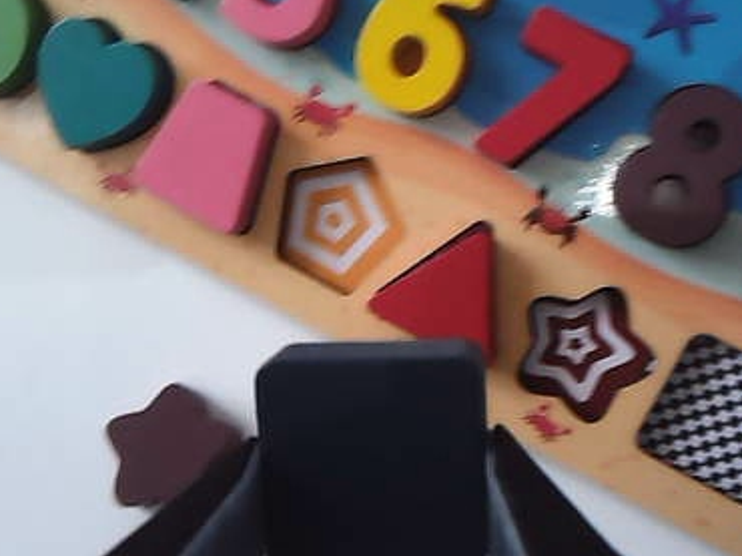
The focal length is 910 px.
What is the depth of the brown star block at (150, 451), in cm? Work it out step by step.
True size ~ 3.1 cm
Endpoints: (114, 482), (207, 405)
Apparent size = sqrt((207 - 114)**2 + (482 - 405)**2) = 121 px
Distance = focal length * true size / apparent size = 910 * 3.1 / 121 = 23.3 cm
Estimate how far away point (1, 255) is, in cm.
26.0
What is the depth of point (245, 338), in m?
0.251
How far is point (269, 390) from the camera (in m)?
0.113
